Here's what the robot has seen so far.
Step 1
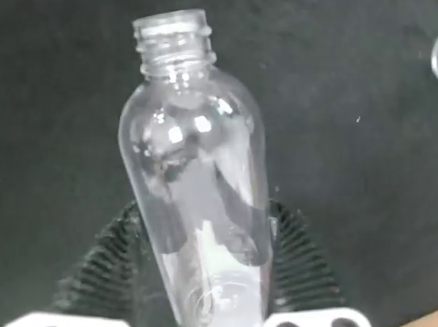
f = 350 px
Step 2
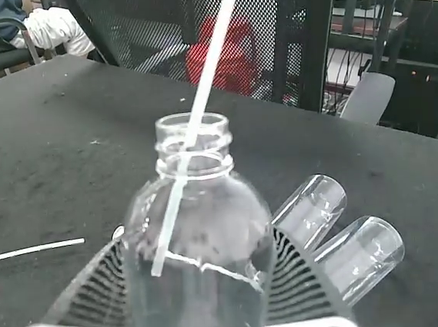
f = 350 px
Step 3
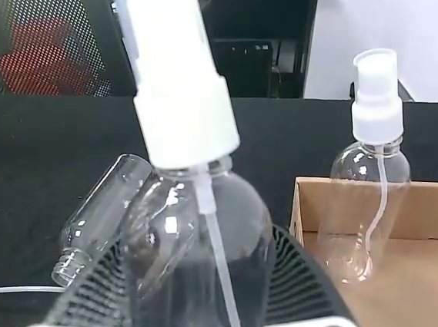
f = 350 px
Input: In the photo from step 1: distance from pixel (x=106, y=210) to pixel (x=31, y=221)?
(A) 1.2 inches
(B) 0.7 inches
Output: A
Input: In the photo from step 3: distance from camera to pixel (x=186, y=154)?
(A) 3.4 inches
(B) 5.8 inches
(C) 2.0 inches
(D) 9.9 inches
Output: A
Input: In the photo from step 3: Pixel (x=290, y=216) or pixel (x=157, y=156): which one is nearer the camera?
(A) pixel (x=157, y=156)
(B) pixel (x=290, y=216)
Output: A
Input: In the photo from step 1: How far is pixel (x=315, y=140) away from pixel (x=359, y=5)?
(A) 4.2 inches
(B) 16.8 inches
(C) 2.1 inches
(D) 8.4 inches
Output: C
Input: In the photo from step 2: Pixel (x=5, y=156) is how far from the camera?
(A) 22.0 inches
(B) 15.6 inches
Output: B
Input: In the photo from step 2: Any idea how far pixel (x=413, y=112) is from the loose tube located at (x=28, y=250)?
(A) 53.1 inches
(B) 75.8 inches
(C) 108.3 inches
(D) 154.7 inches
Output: B
